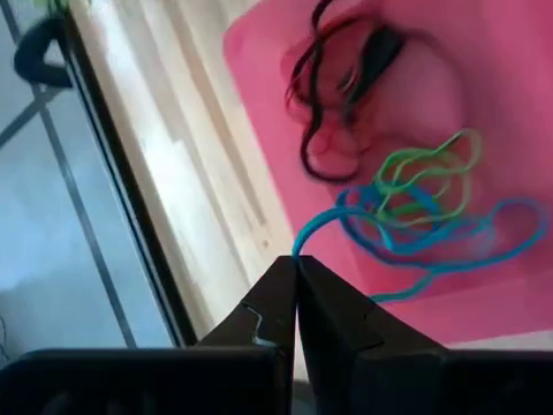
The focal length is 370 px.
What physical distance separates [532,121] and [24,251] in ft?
8.84

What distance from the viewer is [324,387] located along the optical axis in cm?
7.8

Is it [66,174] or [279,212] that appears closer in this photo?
[279,212]

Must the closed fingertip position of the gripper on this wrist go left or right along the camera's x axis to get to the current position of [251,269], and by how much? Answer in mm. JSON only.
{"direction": "left", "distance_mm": 33}

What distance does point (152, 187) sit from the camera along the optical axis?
421 millimetres

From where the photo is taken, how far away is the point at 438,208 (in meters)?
0.28

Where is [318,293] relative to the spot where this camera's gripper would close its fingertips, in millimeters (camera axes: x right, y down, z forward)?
(1, -2, -29)

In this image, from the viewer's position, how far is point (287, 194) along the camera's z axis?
0.34 metres

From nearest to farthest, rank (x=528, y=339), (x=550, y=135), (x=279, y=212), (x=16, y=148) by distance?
(x=550, y=135)
(x=528, y=339)
(x=279, y=212)
(x=16, y=148)

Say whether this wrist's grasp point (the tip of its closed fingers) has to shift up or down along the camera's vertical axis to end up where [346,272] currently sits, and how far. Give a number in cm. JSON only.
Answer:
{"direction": "down", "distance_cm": 3.7}

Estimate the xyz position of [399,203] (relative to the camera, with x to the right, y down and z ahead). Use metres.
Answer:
(0.093, -0.003, 0.286)

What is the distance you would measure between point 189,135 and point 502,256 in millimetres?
301

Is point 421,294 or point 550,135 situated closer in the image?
point 550,135

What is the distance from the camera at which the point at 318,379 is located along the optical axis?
3.21 inches

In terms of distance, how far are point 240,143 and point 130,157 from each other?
15.2cm

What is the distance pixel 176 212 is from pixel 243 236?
8.9 cm

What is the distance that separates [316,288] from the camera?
8.3cm

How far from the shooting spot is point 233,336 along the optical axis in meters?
0.06

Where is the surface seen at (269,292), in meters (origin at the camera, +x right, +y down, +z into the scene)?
(-0.002, 0.018, 0.080)

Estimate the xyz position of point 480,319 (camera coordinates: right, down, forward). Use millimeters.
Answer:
(154, 85, 281)

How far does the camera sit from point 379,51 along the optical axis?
0.27 metres

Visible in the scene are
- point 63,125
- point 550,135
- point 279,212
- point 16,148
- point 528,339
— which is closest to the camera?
point 550,135

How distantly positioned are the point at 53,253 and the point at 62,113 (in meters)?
0.81

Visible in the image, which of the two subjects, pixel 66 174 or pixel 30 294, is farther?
pixel 30 294

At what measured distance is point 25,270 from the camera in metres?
2.30

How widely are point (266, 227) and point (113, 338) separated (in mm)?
1965

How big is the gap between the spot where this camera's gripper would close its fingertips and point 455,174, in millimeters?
209
